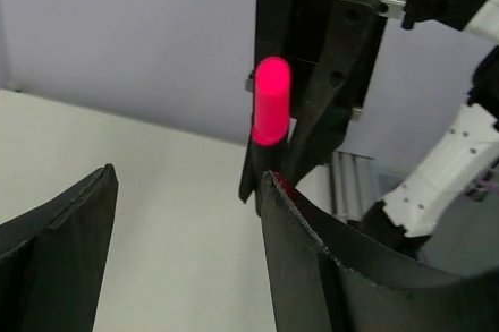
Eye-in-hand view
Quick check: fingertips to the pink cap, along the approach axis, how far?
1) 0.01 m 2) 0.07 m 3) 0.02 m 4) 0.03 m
2
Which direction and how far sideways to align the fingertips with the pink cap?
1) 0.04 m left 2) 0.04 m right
2
